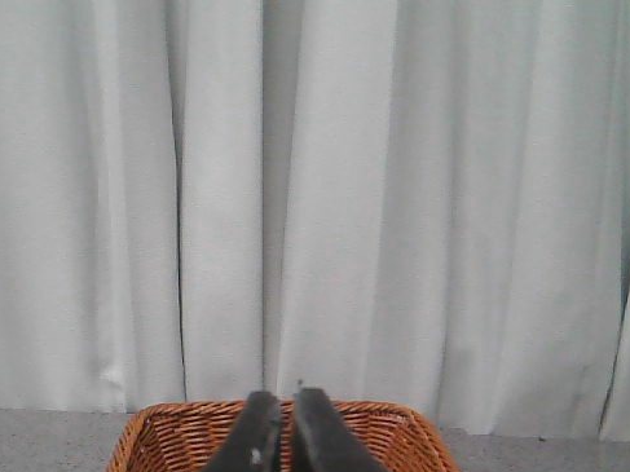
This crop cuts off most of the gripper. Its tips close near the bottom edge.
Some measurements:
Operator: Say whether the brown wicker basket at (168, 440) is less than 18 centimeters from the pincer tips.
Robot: Nope.
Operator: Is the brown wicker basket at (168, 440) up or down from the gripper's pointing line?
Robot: Down.
